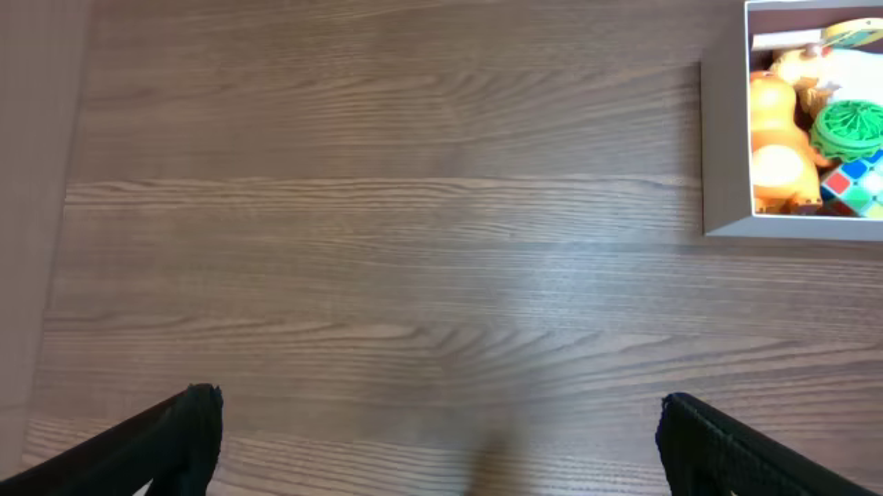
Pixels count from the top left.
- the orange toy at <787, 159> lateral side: right
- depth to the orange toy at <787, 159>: 15.0 inches
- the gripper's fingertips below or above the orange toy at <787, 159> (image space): below
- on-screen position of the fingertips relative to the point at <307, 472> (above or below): above
